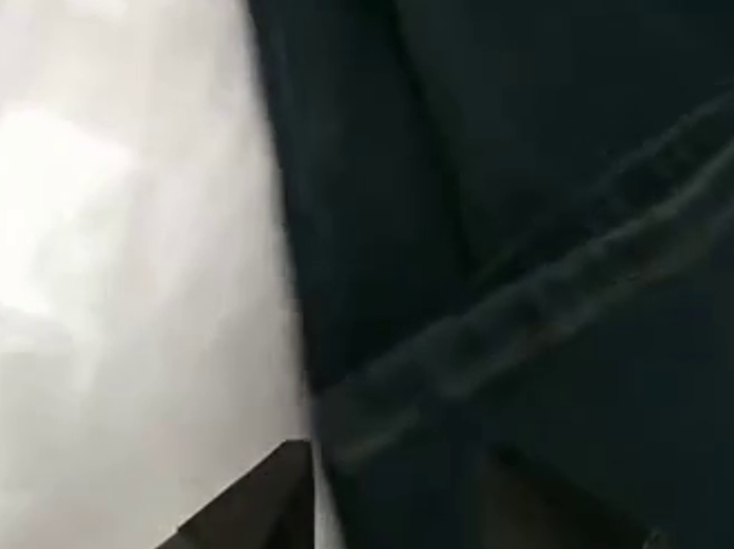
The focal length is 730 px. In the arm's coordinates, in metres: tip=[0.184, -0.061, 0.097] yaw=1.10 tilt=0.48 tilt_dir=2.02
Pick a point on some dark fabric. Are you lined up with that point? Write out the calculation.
Dark fabric: at (661, 280)
Going straight down, the gripper lands at: (263, 430)
Gap right in the picture ≈ 0.100 m
Gap up in the picture ≈ 0.040 m
Picture right, in the arm's axes = (cos(yaw), sin(yaw)) = (cos(1.10), sin(1.10)) = (0.454, 0.891)
Picture up, in the arm's axes = (-sin(yaw), cos(yaw)) = (-0.891, 0.454)
Move = gap right * picture right + gap up * picture up = 0.100 * (0.454, 0.891) + 0.040 * (-0.891, 0.454) = (0.010, 0.107) m
Goal = tip + move = (0.184, -0.061) + (0.010, 0.107) = (0.194, 0.046) m
Distance to move = sqrt(0.010^2 + 0.107^2) = 0.107 m
Lined up (within 0.02 m)? 0.107 >= 0.02, so no
